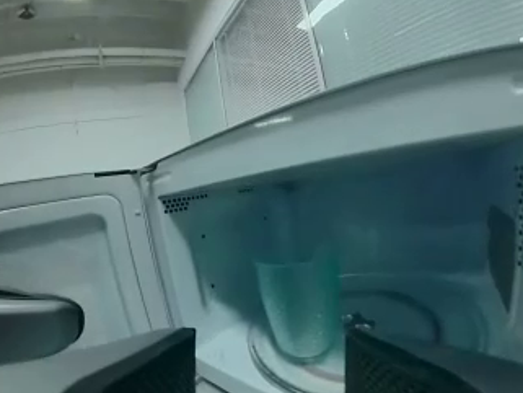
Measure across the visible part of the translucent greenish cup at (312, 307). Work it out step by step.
Physical size ≈ 6.5 cm
Edge pixels: (268, 316), (340, 302)
Size in pixels = √((340 − 268)² + (316 − 302)²) = 73 px
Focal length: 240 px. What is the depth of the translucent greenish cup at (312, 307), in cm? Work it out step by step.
Distance from the camera = focal length × physical size ÷ size in pixels = 240 × 6.5 ÷ 73 = 21.4 cm
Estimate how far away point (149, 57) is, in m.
2.417
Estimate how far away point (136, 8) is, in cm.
211.8
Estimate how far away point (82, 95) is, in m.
2.361
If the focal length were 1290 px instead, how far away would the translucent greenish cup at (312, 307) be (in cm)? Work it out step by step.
Distance from the camera = focal length × physical size ÷ size in pixels = 1290 × 6.5 ÷ 73 = 114.9 cm
